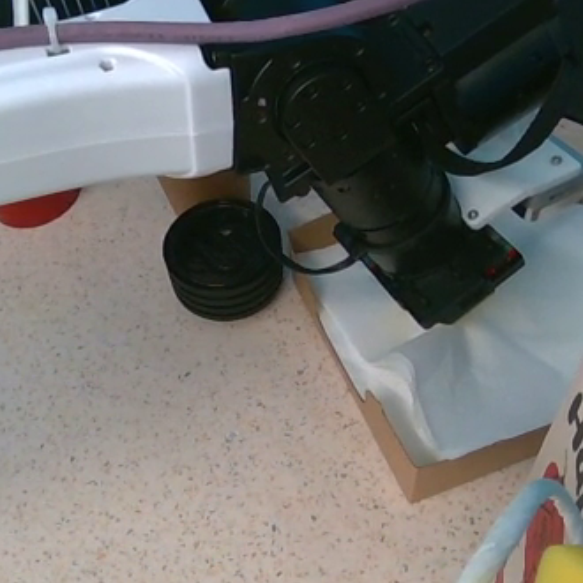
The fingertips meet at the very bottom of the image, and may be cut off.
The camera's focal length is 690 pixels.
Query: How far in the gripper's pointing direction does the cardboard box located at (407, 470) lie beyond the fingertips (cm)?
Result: 26.7 cm
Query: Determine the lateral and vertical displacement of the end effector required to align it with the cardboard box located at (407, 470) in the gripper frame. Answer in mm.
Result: Right 113 mm, down 191 mm
